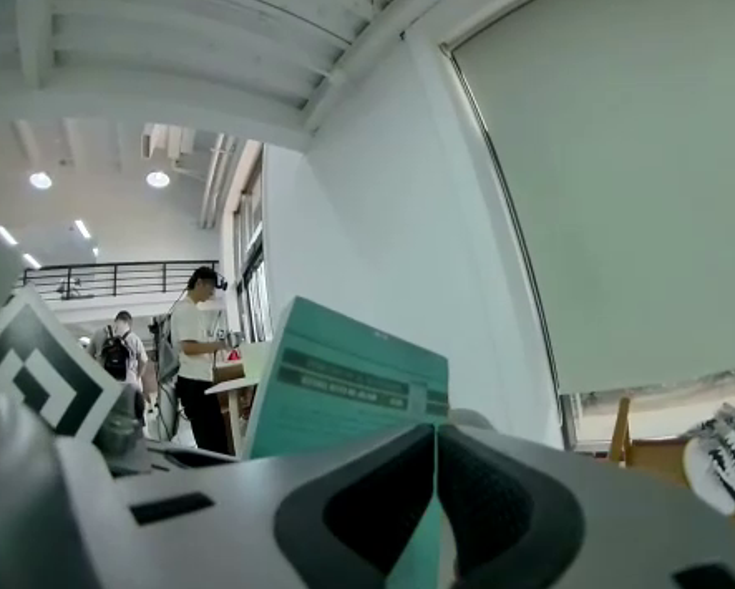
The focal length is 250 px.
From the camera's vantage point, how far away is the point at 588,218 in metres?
0.642

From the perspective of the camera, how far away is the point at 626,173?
51.2cm

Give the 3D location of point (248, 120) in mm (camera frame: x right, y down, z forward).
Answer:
(-888, -1192, 1566)

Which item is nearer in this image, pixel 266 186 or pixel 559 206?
pixel 559 206

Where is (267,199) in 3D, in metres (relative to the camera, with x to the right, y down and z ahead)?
(-1.160, -1.061, 2.815)

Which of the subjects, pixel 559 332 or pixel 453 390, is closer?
pixel 559 332

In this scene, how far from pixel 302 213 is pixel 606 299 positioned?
2.031m

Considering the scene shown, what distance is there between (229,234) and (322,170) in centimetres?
556.9

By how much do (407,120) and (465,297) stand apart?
90.7cm

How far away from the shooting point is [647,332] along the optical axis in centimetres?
48.5

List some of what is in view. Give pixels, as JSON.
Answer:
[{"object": "lowered pale roller blind", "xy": [694, 160]}]

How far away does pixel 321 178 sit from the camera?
1754mm

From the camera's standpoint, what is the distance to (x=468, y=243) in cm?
83.9

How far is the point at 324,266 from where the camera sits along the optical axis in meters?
1.714

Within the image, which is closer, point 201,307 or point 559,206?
point 559,206

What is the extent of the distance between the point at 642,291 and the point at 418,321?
0.868 metres

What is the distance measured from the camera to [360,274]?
138.2cm

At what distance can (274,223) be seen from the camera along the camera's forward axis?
8.481ft
